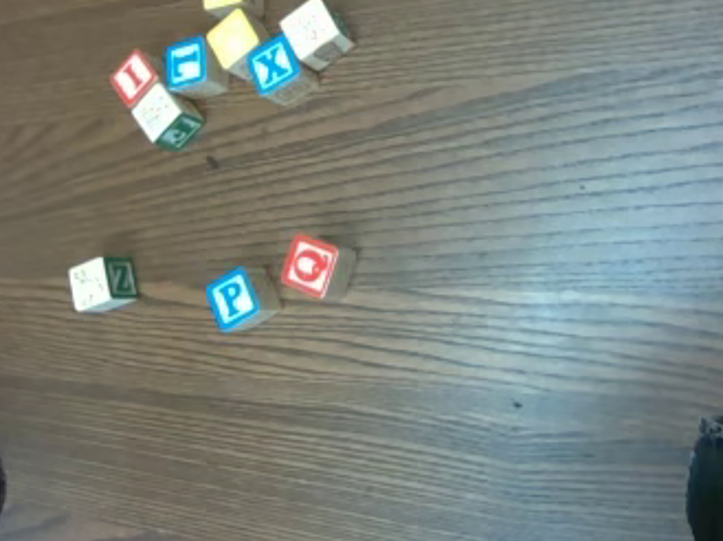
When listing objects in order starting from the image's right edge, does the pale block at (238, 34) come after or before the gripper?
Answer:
After
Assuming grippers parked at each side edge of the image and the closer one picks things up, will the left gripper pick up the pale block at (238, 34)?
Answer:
Yes
